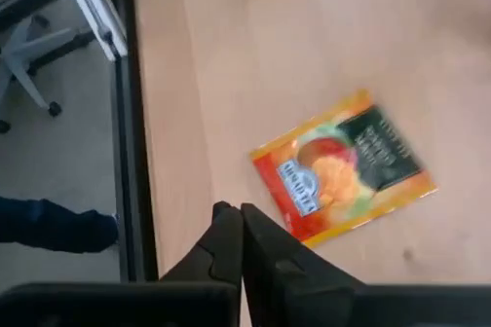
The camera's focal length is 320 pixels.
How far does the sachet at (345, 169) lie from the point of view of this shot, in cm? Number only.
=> 17.7
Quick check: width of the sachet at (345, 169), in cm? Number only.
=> 7.7
